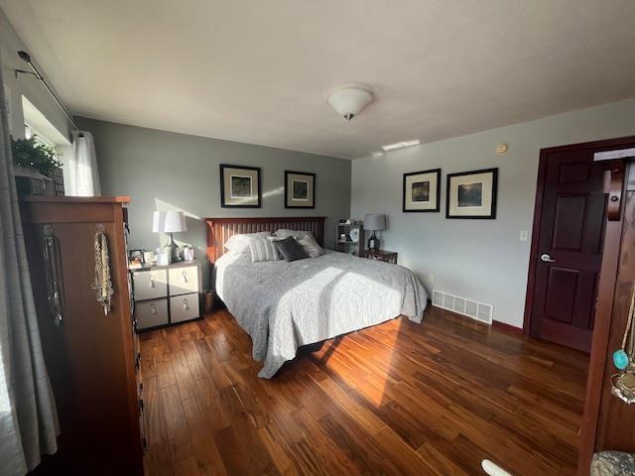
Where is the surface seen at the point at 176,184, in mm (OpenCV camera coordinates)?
(-1831, -687, 3395)

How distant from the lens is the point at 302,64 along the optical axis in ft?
5.88

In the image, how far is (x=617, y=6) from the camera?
4.09 feet

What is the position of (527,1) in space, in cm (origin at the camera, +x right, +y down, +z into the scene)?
(99, -112, 124)

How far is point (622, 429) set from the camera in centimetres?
86

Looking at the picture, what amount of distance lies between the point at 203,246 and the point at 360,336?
7.87ft

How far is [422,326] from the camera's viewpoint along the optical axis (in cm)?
311

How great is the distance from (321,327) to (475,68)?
2254mm

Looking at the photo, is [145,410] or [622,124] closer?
[145,410]

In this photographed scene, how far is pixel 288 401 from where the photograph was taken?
1881mm

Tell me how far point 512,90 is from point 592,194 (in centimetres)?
135

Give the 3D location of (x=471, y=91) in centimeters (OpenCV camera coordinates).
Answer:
(126, -120, 215)

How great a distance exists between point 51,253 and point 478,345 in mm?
3334

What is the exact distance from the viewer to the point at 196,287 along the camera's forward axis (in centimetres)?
320

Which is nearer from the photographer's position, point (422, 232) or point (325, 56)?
point (325, 56)

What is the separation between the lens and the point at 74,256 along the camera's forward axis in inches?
40.8

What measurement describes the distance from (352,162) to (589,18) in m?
3.83

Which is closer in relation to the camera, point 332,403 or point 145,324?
point 332,403

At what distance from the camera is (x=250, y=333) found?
89.4 inches

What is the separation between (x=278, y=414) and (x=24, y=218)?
5.58 ft

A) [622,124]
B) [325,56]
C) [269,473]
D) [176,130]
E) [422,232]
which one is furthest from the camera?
[422,232]

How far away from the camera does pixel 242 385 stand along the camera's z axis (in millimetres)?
2047

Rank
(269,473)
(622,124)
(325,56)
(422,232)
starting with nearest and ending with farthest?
(269,473) < (325,56) < (622,124) < (422,232)
